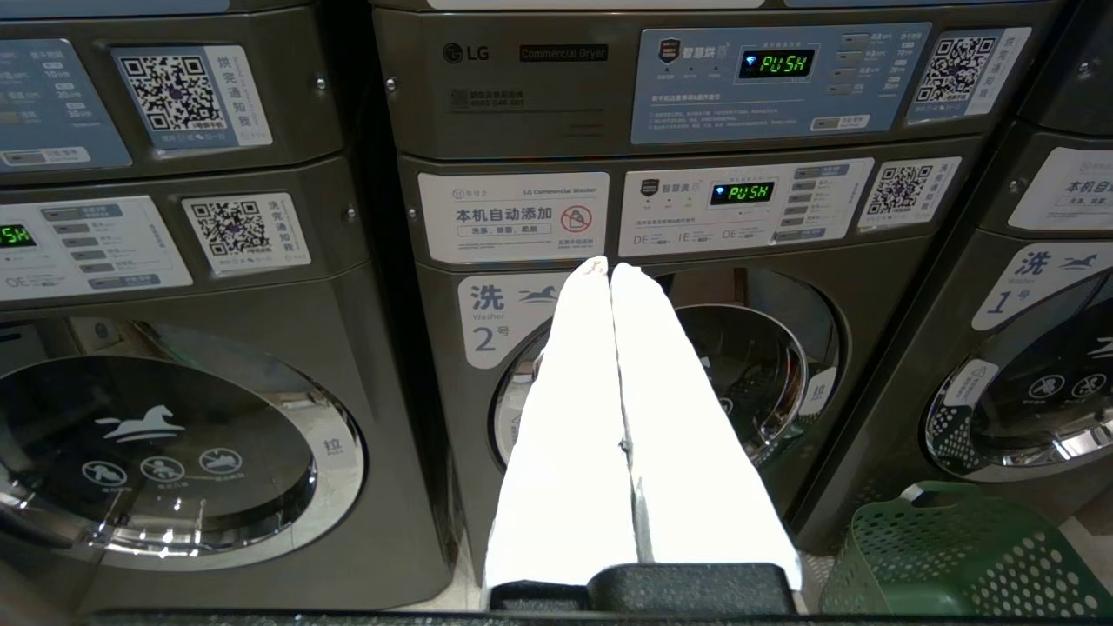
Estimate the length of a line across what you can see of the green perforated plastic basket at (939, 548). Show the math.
Actual size ≈ 38.3 cm
Opposite edges: (842, 547), (1076, 551)
Size in the image = √((1076 − 842)² + (551 − 547)²) = 234 px
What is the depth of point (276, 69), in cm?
47.5
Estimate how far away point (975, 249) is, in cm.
72.8
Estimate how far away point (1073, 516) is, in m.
1.33
